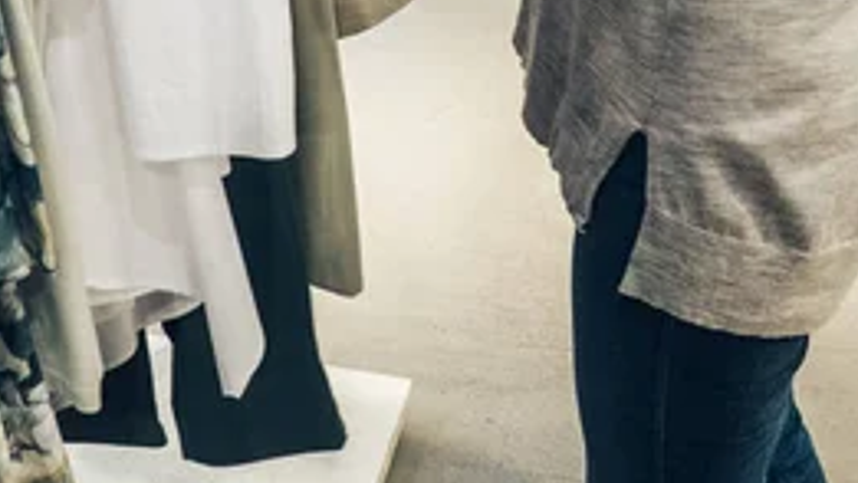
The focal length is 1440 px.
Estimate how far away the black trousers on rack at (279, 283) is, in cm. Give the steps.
Edges: (237, 160), (237, 467)
Actual size ≈ 27.5 cm
Apparent size = 467 − 160 = 307 px
Depth = focal length × actual size / apparent size = 1440 × 27.5 / 307 = 129.0 cm
